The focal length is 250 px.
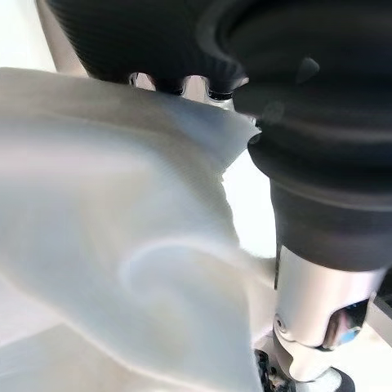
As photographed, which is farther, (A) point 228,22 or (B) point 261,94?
(B) point 261,94

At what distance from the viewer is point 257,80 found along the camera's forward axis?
7.2cm

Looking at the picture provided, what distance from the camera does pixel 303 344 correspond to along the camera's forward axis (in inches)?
3.27

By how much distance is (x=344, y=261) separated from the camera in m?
0.08

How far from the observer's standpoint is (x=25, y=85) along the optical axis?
11.2 centimetres

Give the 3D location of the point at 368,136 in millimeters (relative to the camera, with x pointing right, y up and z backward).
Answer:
(31, 11, -48)

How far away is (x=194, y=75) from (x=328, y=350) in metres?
0.11

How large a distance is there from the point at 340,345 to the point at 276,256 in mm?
37

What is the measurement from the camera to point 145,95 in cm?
10.5

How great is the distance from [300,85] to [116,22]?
0.165 feet

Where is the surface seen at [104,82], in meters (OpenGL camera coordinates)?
(-0.040, 0.049, -0.113)

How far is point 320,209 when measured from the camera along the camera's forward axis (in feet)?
0.23

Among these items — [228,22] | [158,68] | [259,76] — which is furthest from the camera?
[158,68]

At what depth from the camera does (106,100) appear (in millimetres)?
105

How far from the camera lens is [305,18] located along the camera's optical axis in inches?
1.42

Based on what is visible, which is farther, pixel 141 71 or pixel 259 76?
pixel 141 71

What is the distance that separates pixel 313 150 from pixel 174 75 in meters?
0.06

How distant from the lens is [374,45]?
0.168ft

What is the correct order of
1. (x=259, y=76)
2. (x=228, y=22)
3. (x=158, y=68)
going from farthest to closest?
(x=158, y=68)
(x=259, y=76)
(x=228, y=22)

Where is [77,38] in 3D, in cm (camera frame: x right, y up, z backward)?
(-3.6, 4.8, -8.0)

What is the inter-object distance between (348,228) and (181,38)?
2.85 inches

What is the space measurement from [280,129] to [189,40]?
0.04m
